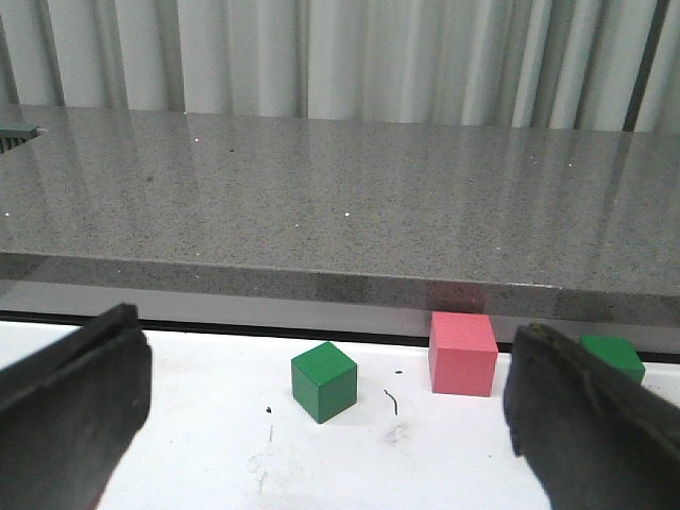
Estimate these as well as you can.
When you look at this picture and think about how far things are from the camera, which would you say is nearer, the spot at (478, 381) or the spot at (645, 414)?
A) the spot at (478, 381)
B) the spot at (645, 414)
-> B
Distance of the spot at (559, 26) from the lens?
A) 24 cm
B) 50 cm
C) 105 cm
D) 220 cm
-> C
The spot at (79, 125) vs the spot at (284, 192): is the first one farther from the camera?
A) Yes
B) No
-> A
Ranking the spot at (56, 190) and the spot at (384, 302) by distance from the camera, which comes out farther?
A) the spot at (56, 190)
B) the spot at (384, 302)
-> A
